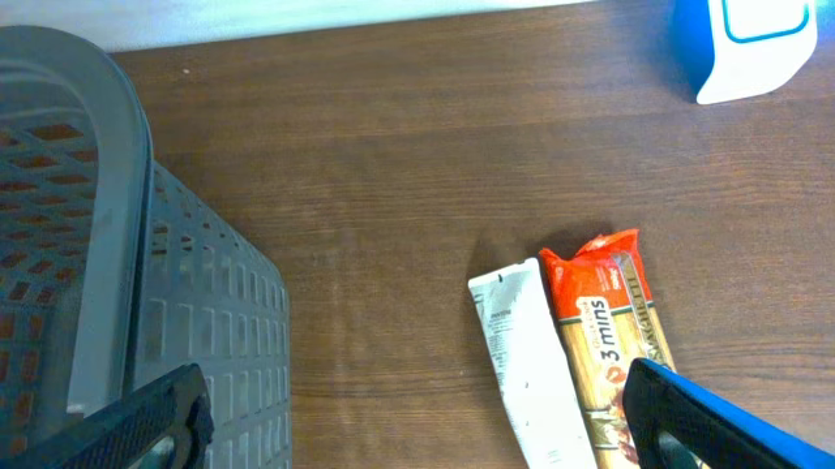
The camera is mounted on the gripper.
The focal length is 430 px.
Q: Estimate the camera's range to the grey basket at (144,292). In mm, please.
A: Around 149 mm
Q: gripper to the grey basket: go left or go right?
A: Left
